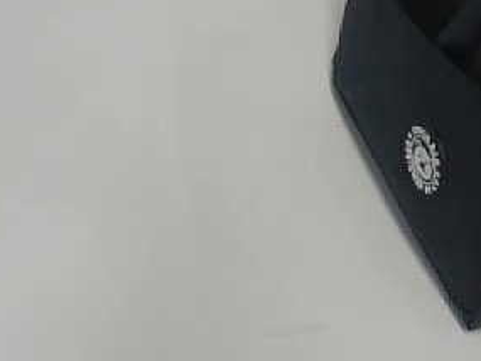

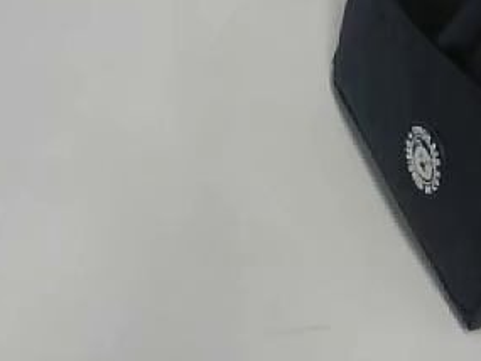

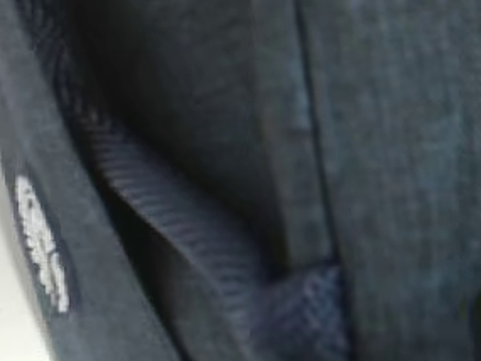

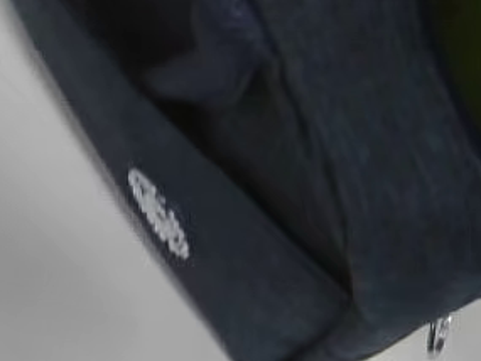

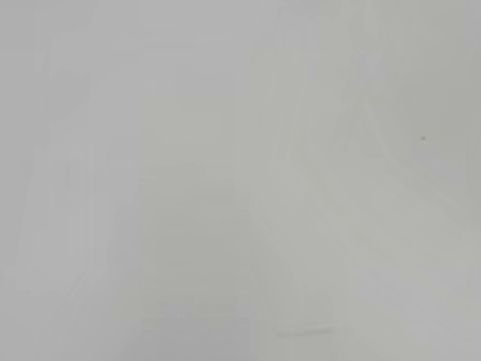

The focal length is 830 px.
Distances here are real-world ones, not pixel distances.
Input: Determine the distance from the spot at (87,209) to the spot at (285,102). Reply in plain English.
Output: 11.3 cm
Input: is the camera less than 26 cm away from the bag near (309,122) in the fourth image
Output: yes
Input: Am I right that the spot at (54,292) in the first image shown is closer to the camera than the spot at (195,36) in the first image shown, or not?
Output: yes
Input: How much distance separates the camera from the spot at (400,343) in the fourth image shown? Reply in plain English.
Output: Estimated at 30.8 cm.
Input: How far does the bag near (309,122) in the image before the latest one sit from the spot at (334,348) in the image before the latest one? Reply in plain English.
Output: Roughly 8.9 cm.
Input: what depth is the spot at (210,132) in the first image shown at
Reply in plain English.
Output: I'd say 46.6 cm.
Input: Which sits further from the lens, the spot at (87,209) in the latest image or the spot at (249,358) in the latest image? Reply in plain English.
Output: I'd go with the spot at (87,209) in the latest image.
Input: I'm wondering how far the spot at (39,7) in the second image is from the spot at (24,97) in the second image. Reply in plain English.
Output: Approximately 9.4 cm.
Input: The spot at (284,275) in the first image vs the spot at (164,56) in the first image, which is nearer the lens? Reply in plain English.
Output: The spot at (284,275) in the first image is nearer the lens.
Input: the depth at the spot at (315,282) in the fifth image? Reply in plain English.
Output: 35.2 cm or so.
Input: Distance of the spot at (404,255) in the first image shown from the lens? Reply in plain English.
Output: About 38.6 cm.
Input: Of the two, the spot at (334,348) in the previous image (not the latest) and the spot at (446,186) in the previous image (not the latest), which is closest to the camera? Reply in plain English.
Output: The spot at (446,186) in the previous image (not the latest) is in front.
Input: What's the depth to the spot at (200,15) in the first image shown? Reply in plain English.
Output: Approximately 55.0 cm.
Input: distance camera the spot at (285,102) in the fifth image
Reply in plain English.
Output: Looks like 43.2 cm.
